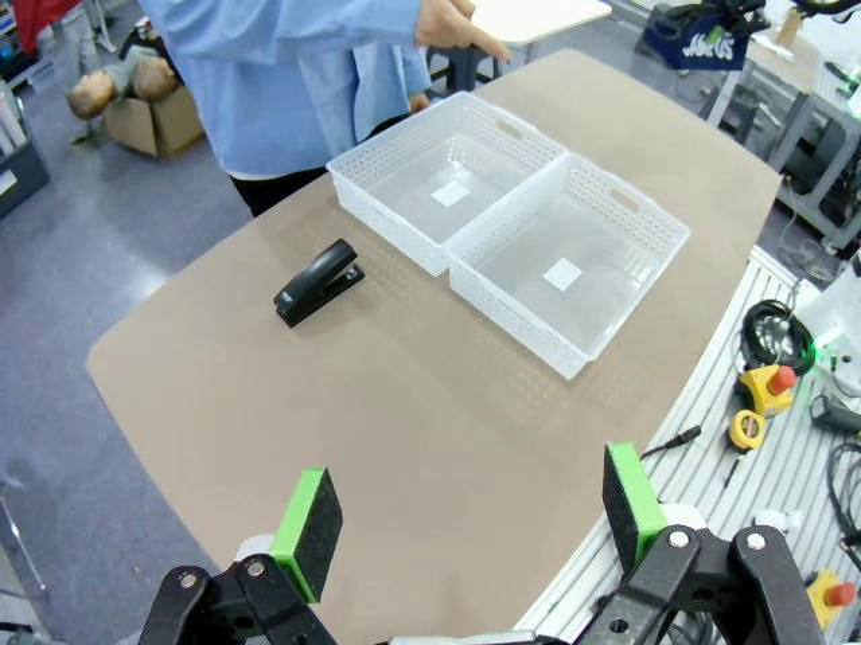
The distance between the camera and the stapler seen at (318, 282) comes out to 562 mm.
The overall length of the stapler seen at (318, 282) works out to 117 mm.
